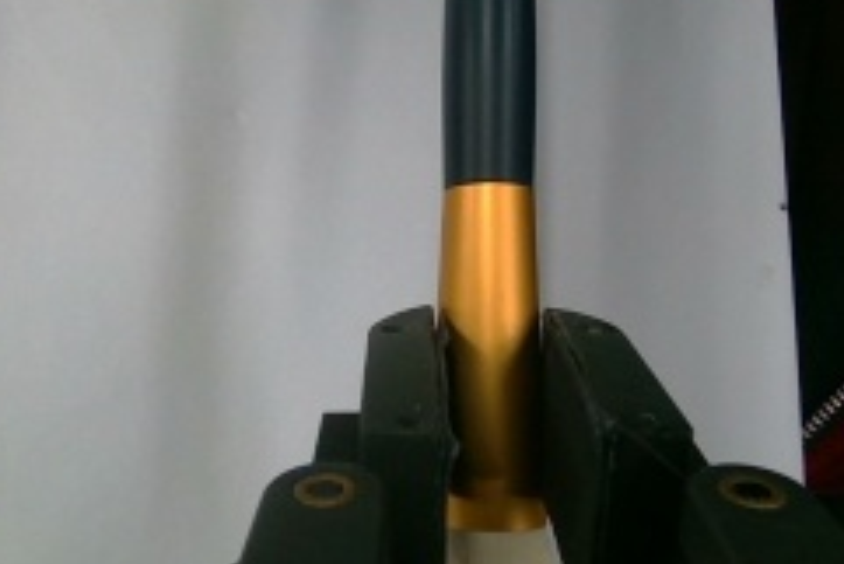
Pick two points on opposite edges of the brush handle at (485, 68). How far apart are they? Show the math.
Actual size ≈ 1.0 cm
Edge pixels: (446, 68), (534, 68)
Size in pixels = 534 - 446 = 88 px
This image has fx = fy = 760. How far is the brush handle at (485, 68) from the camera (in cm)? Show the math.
Depth = focal length * actual size / size in pixels = 760 * 1.0 / 88 = 8.6 cm
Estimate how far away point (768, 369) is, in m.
0.203
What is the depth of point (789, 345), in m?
0.205
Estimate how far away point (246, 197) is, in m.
0.195
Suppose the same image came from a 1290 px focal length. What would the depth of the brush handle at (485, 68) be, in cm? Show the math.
Depth = focal length * actual size / size in pixels = 1290 * 1.0 / 88 = 14.7 cm
